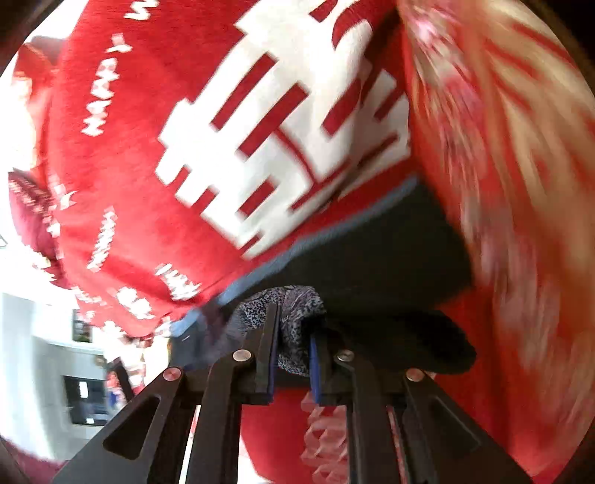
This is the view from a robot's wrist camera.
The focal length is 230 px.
Report the depth value at the red blanket near (x=156, y=209). Answer in a sentence.
Answer:
The red blanket near (x=156, y=209) sits about 330 millimetres away.
Tell me the distance from the camera to the point at (x=274, y=86). Answer in a sentence.
Answer:
The depth is 192 millimetres.
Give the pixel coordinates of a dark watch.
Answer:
The camera can't see the dark watch from here.
